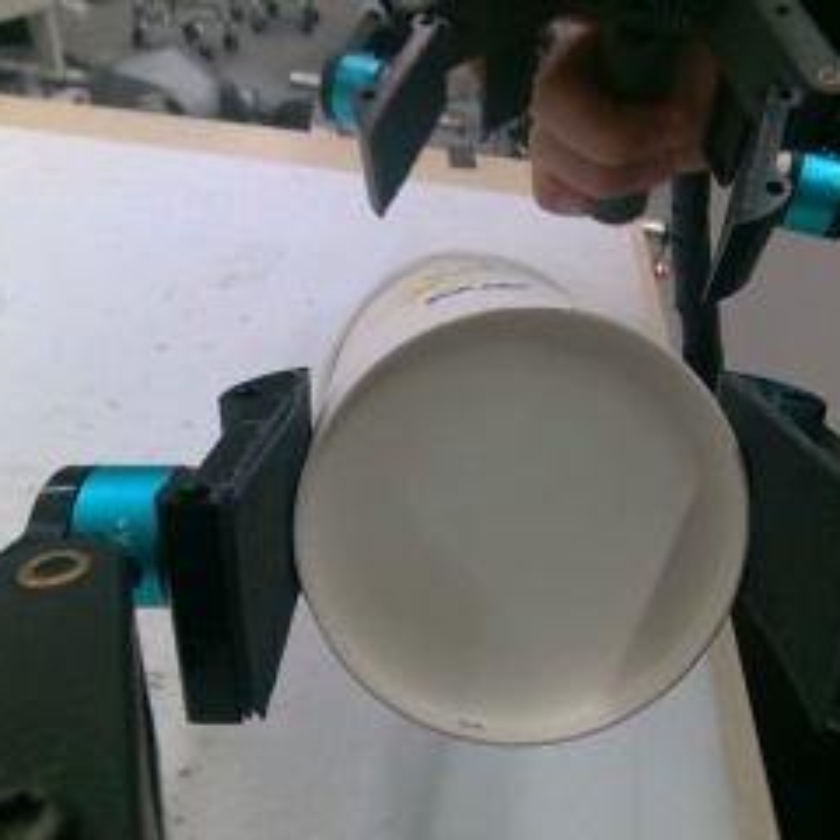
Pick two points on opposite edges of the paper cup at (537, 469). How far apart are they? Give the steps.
Physical size: about 5.2 cm
Edge pixels: (396, 709), (622, 326)
Size in pixels = sqrt((622 - 396)^2 + (709 - 326)^2) = 445 px
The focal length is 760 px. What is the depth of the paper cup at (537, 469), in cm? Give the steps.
Depth = focal length * physical size / size in pixels = 760 * 5.2 / 445 = 8.9 cm
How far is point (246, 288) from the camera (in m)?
0.38
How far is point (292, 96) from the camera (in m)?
2.54
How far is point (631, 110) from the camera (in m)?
0.22
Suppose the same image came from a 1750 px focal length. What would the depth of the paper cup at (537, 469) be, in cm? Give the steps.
Depth = focal length * physical size / size in pixels = 1750 * 5.2 / 445 = 20.4 cm
